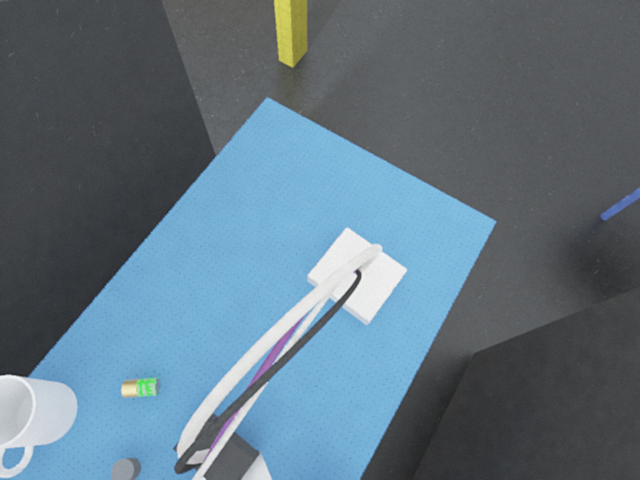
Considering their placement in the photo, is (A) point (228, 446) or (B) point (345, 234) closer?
(A) point (228, 446)

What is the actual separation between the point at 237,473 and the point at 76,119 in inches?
27.06

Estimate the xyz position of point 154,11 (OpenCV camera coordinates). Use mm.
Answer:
(-322, -445, 864)

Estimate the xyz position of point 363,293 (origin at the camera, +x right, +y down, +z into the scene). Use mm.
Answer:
(71, 87, 725)

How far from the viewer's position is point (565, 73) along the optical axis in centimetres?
200.1

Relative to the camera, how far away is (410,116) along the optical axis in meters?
1.892

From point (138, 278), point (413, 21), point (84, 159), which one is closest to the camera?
point (138, 278)

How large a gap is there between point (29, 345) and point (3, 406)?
48.4 cm

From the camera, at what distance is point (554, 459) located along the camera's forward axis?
712 mm

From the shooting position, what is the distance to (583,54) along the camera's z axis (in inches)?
80.55

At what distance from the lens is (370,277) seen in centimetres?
73.5

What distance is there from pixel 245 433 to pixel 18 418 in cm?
34.4

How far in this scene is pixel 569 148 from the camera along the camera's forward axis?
6.069 ft

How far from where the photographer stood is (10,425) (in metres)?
0.652

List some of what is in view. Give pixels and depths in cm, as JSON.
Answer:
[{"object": "mug", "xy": [43, 420], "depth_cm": 59.8}]

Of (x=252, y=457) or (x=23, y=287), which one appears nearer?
(x=252, y=457)

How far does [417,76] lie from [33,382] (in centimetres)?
184.5

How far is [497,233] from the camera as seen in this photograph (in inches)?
66.79
